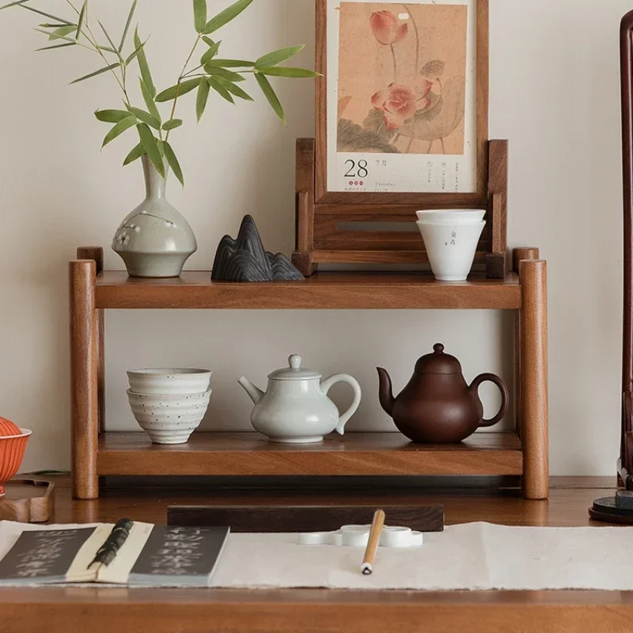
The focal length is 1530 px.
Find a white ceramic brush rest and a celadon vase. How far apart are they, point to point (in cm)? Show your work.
White ceramic brush rest: at (362, 536), depth ~ 142.4 cm
Celadon vase: at (155, 233), depth ~ 164.6 cm
Offset across the image ~ 36.6 cm
Depth offset = 164.6 - 142.4 = 22.2 cm
Straight-line distance = sqrt(offset across the image**2 + depth offset**2) = sqrt(36.6**2 + 22.2**2) = 42.8 cm
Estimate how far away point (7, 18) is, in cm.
176.4
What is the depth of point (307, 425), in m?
1.639
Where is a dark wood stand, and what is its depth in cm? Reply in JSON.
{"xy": [335, 449], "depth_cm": 161.4}
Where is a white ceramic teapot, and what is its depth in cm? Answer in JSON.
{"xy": [298, 404], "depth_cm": 164.2}
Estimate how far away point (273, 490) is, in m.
1.670
